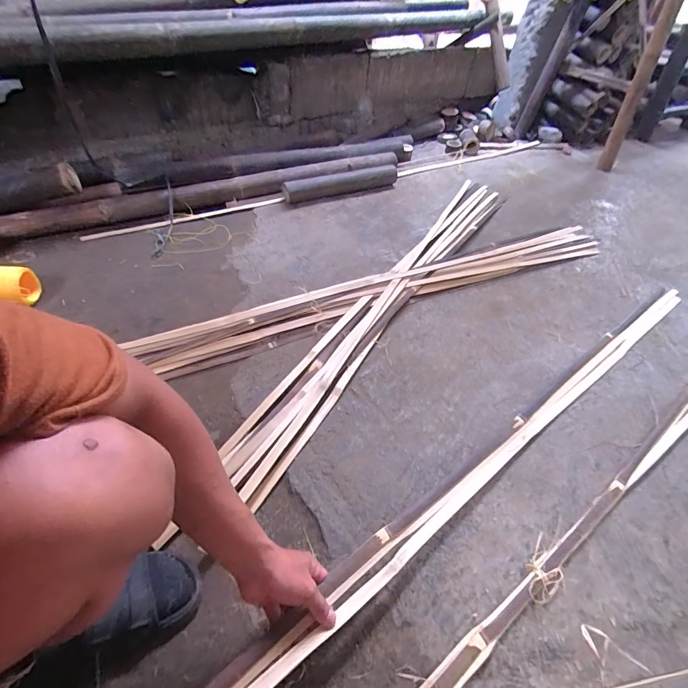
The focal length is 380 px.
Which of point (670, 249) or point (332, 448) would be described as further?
point (670, 249)

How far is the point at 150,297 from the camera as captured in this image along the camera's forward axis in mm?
982

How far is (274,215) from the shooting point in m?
1.317

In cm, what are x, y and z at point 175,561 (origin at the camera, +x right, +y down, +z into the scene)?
(-24.4, 31.3, 54.8)

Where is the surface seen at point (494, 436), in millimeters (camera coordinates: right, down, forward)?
(297, 183, 751)

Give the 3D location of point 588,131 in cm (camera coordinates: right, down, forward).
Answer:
(120.0, -104.2, 186.2)

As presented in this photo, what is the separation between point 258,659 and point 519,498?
48.2 cm

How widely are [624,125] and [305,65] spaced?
132.0cm

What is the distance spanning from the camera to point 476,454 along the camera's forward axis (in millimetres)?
716

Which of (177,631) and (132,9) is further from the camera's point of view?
(132,9)

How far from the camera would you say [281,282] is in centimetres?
106.9

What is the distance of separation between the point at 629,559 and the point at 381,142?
5.295 ft

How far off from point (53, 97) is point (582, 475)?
150.1 centimetres

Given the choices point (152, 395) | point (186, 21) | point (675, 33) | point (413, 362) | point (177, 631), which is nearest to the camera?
point (152, 395)

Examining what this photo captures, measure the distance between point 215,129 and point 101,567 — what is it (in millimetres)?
1462

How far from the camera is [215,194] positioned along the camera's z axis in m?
1.289

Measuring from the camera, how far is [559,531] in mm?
620

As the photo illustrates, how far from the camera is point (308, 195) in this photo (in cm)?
136.3

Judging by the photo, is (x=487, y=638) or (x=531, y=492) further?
(x=531, y=492)

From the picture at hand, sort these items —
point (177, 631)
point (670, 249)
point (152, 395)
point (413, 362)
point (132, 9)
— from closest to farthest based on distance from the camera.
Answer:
point (152, 395) → point (177, 631) → point (413, 362) → point (132, 9) → point (670, 249)

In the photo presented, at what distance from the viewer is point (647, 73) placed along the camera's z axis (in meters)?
1.496

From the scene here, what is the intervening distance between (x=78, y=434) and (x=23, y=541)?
58 mm

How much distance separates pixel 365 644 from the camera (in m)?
0.521
